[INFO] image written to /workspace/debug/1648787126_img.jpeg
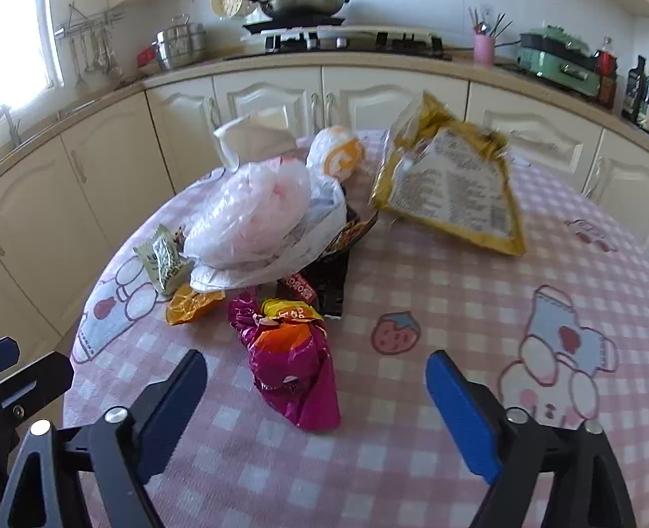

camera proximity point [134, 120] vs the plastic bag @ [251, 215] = plastic bag @ [251, 215]
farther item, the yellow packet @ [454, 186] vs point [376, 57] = point [376, 57]
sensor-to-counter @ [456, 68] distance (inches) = 24
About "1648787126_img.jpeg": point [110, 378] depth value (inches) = 6
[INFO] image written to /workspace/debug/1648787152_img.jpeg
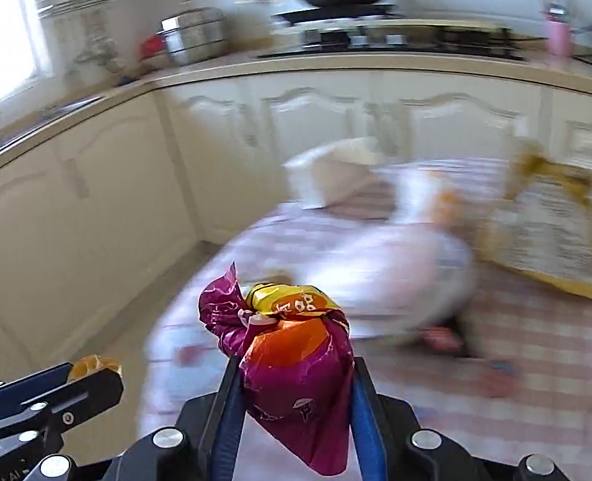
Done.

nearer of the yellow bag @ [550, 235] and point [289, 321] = point [289, 321]
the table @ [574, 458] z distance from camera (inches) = 6
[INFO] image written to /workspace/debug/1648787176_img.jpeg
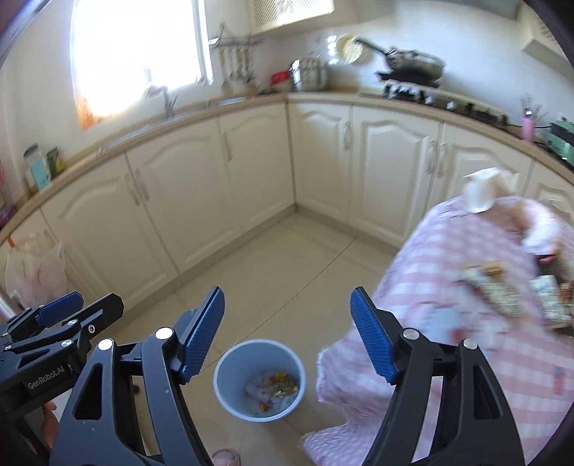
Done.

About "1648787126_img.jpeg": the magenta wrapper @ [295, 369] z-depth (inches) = 5
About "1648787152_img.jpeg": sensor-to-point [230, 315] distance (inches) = 5
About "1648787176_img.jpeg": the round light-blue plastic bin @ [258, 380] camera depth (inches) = 27
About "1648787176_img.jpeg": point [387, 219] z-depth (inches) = 41
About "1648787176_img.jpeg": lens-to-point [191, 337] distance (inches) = 3
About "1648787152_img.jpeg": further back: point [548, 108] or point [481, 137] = point [481, 137]
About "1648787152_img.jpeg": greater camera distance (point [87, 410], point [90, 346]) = point [90, 346]
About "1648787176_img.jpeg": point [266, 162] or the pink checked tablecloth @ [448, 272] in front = pink checked tablecloth @ [448, 272]
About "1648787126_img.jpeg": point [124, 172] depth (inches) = 41
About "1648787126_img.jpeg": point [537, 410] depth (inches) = 5
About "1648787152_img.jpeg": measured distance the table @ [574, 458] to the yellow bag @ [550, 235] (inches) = 6
